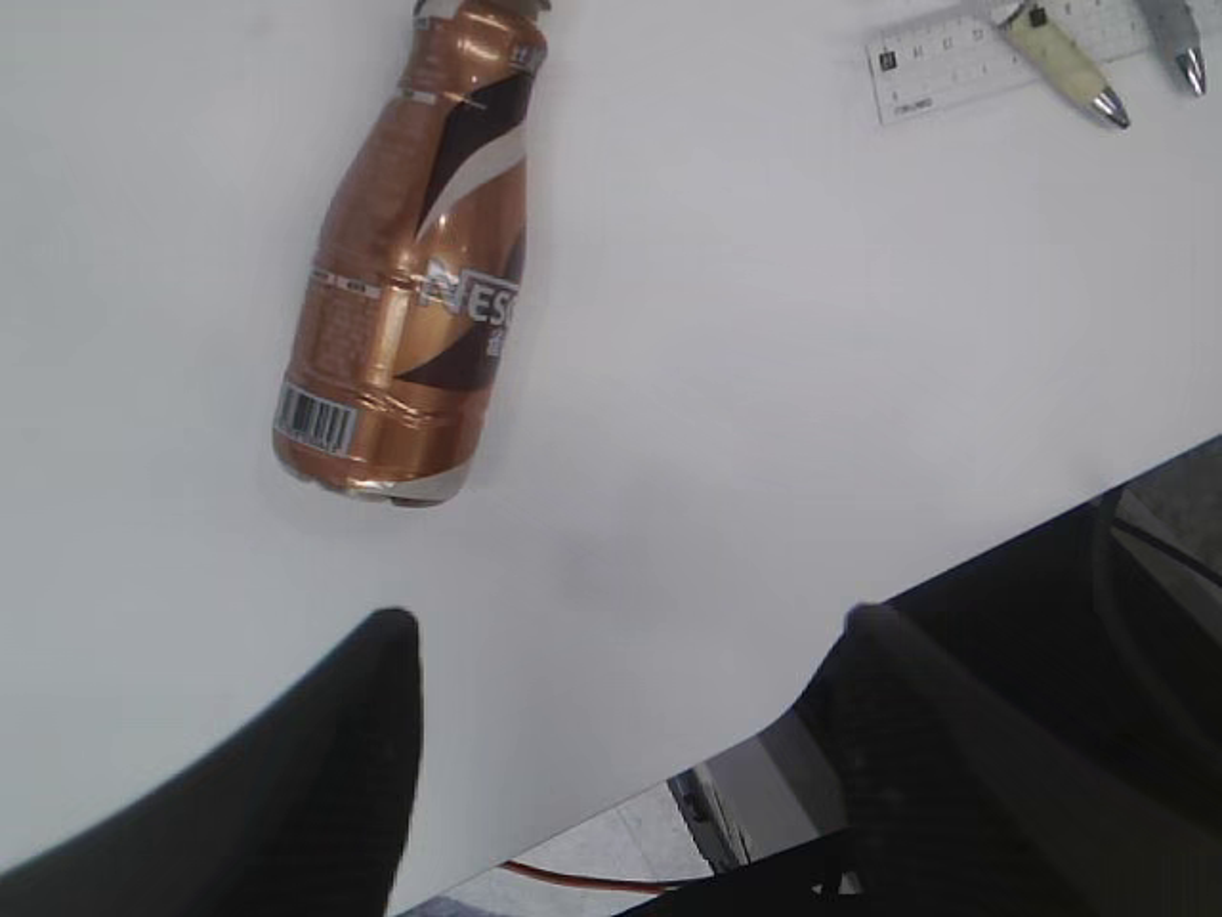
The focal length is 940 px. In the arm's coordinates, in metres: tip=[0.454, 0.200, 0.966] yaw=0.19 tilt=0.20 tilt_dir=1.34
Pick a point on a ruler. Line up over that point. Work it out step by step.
Ruler: pixel (936, 62)
Going straight down, the gripper lands at: (575, 412)
Offset right in the image ≈ 0.115 m
Offset up in the image ≈ 0.112 m
Image right, in the arm's axes = (cos(yaw), sin(yaw)) = (cos(0.19), sin(0.19)) = (0.982, 0.189)
Image up, in the arm's axes = (-sin(yaw), cos(yaw)) = (-0.189, 0.982)
Move = offset right × image right + offset up × image up = 0.115 × (0.982, 0.189) + 0.112 × (-0.189, 0.982) = (0.092, 0.132) m
Goal = tip + move = (0.454, 0.200) + (0.092, 0.132) = (0.546, 0.332) m
Distance to move = √(0.092² + 0.132²) = 0.161 m
Lined up already (within 0.02 m)? 0.161 ≥ 0.02, so no
